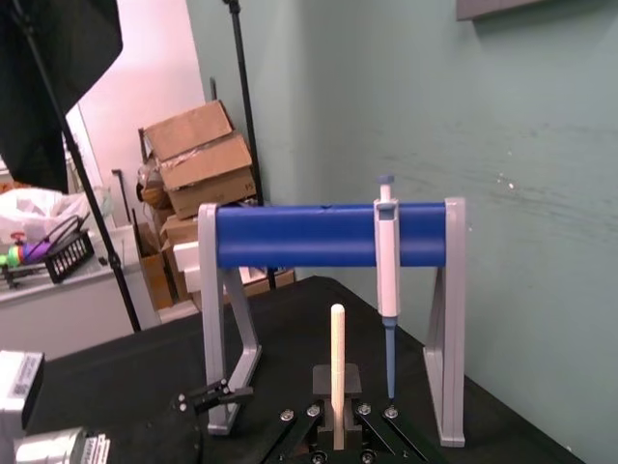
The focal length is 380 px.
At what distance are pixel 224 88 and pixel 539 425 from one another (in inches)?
77.59

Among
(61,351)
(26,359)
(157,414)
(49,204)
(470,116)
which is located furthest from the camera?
(49,204)

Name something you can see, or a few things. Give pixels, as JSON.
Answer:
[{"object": "thermometer", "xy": [335, 373]}]

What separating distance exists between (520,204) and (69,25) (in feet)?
3.65

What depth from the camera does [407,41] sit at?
2.730 feet

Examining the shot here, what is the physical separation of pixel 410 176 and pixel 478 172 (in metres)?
0.20

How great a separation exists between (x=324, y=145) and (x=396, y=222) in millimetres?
918

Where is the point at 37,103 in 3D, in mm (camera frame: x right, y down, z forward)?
(-681, -332, 931)

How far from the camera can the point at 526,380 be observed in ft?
2.58

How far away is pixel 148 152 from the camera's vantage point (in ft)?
7.41

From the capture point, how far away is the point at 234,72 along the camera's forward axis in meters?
1.86

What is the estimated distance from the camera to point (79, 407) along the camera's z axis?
54.4 cm

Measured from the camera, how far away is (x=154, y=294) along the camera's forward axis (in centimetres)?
211.0

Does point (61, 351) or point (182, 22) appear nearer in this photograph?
point (61, 351)

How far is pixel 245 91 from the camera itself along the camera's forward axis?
3.281 ft

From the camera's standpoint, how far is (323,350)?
614mm

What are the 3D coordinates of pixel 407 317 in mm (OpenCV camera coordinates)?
(271, 228, 1094)

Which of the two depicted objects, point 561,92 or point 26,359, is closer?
point 26,359
